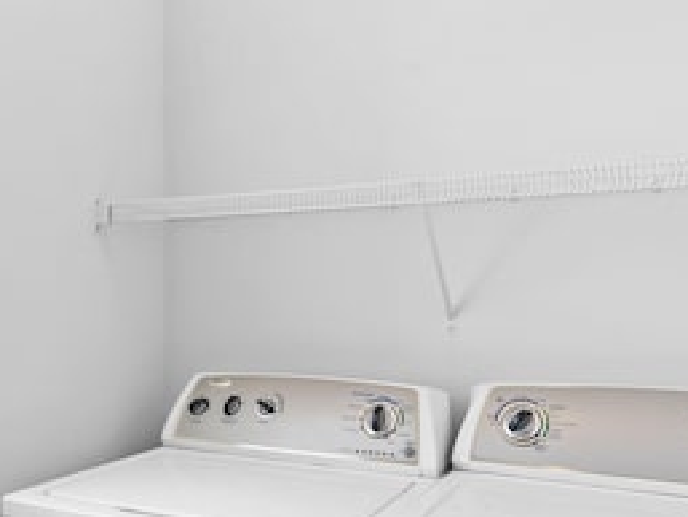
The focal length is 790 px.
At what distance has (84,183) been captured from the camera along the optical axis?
177 centimetres

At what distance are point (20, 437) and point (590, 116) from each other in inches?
53.1

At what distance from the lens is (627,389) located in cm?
157

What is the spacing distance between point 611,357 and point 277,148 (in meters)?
0.91

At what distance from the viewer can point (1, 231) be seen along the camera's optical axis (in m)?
1.52

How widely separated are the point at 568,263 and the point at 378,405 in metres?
0.50

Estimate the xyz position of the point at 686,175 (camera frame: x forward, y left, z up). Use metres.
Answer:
(1.47, -0.58, 0.14)

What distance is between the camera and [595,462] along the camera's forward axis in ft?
4.90

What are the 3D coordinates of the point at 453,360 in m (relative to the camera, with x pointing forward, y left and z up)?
(1.82, -0.24, -0.23)

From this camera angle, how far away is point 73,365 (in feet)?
5.59

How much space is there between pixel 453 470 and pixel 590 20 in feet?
3.17

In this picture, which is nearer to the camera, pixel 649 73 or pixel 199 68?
pixel 649 73

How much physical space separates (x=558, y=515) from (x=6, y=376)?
3.43 feet

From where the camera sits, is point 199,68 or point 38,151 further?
point 199,68

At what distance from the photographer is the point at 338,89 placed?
1.95 meters

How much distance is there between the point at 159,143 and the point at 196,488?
1.01 meters

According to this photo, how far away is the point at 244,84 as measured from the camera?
6.69ft

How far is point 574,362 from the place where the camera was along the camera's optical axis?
5.65 ft

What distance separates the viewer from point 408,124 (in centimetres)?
189

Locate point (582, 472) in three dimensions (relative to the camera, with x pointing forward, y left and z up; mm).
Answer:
(1489, -424, -391)

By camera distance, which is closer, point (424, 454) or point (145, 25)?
point (424, 454)
